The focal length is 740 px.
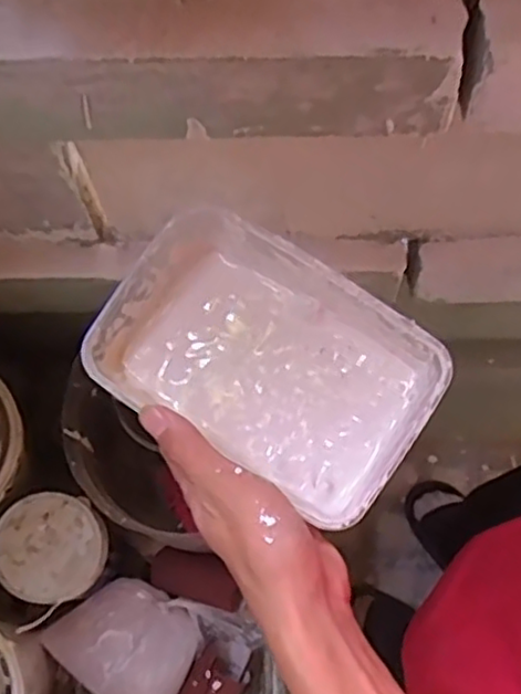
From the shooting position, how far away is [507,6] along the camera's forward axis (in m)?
0.444

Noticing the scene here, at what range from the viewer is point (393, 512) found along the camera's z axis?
4.724 feet

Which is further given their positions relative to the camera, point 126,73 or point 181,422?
point 126,73

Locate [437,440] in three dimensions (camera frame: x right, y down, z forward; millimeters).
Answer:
(365, 193, 1509)

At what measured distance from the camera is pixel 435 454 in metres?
1.498

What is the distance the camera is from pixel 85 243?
2.373 feet

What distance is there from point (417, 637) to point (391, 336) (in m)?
0.202

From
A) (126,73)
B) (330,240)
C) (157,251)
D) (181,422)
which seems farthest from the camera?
(330,240)

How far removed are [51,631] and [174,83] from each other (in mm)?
630

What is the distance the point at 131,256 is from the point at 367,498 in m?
0.437

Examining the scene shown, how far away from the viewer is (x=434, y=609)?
46.1 centimetres

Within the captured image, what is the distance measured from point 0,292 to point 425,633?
519 mm

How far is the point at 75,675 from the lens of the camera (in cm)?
80.5

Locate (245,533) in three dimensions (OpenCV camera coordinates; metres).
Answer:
(-0.007, 0.085, 0.334)

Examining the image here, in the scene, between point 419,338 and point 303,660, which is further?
point 419,338

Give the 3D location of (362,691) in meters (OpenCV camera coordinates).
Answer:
(0.045, 0.153, 0.318)

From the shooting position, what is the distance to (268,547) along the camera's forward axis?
1.072 feet

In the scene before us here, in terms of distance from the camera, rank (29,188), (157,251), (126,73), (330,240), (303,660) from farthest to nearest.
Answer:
1. (330,240)
2. (29,188)
3. (126,73)
4. (157,251)
5. (303,660)

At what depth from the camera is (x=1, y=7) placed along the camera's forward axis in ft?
1.493

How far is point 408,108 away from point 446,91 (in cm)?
2.6

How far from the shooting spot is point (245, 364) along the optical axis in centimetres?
41.6

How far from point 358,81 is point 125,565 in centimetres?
60.7
